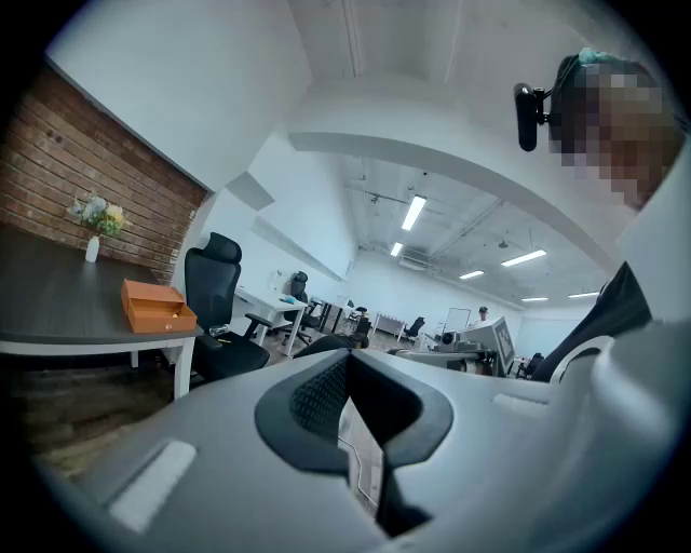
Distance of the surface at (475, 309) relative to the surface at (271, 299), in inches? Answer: Around 255.2 in.
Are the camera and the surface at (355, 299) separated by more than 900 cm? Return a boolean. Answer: False
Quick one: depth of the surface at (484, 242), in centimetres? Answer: Somewhere near 349.4 cm.
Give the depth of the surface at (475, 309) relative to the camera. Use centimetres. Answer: It's 495.7 cm away.
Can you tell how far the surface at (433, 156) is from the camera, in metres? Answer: Depth: 0.884 m.
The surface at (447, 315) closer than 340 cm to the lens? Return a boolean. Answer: False
